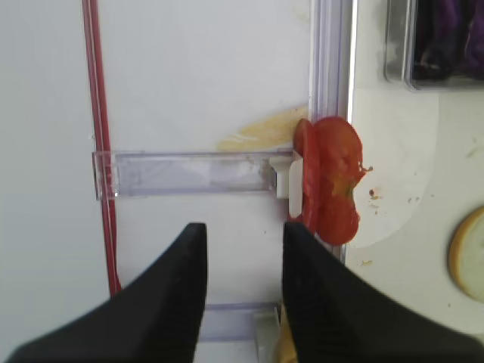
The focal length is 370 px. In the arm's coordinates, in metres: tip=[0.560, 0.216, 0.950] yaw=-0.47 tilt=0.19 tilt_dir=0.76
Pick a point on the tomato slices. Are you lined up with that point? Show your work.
Tomato slices: at (329, 177)
Going straight down, the gripper lands at: (228, 155)
Gap right in the image ≈ 0.068 m
Gap up in the image ≈ -0.008 m
Image right, in the arm's axes = (cos(yaw), sin(yaw)) = (cos(-0.47), sin(-0.47)) = (0.892, -0.453)
Image up, in the arm's axes = (-sin(yaw), cos(yaw)) = (0.453, 0.892)
Move = gap right * image right + gap up * image up = 0.068 * (0.892, -0.453) + (-0.008) * (0.453, 0.892) = (0.057, -0.038) m
Target = tip + move = (0.560, 0.216) + (0.057, -0.038) = (0.617, 0.178) m
Length of the move = sqrt(0.057^2 + (-0.038)^2) = 0.069 m
Lined up (within 0.02 m)? 0.069 >= 0.02, so no
